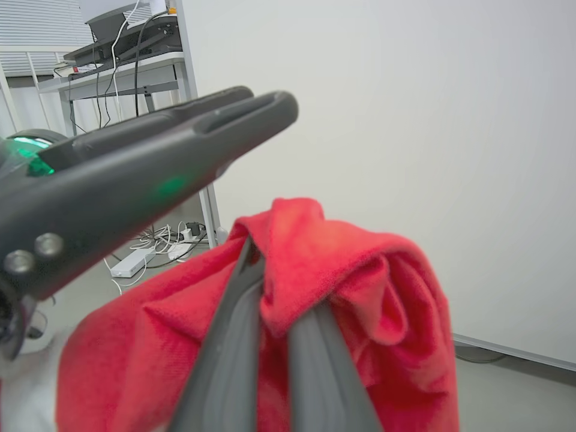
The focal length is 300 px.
Let me know the depth of pixel x=259, y=47. Reply in plain English.
Answer: Somewhere near 25.7 inches.
What's the distance from my viewpoint to pixel x=510, y=335? Reply in plain English.
Answer: 24.6 inches from the camera.
Tell me the distance from the viewpoint to pixel x=67, y=87. Reply in plain English.
Answer: I'd say 52.3 inches.
how far is pixel x=67, y=87 from pixel x=171, y=64 in real life
Reply in plain English.
Answer: Approximately 29.7 inches.
How far is pixel x=237, y=41 from me, looking through this camera? Reply in plain English.
Answer: Maybe 26.4 inches.
Depth estimate for pixel x=171, y=64, please. Reply in plain English.
Answer: About 38.3 inches from the camera.
